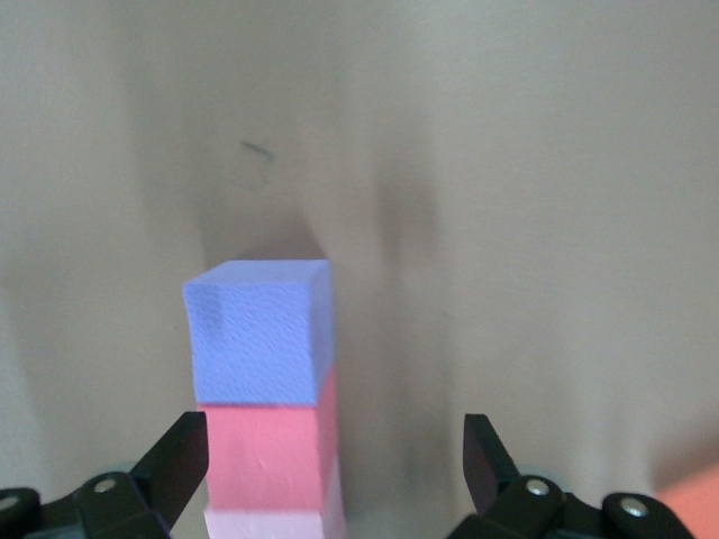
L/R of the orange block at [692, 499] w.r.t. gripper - Right.
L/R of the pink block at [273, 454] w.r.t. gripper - Left.
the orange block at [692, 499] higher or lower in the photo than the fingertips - Lower.
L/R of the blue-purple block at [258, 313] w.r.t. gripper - Left.
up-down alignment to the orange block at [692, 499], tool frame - Down 8.3 centimetres.
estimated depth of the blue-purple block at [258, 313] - 19.8 centimetres.
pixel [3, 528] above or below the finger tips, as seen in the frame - Below.
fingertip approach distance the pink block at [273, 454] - 4.8 centimetres.
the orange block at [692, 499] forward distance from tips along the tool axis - 9.3 centimetres.
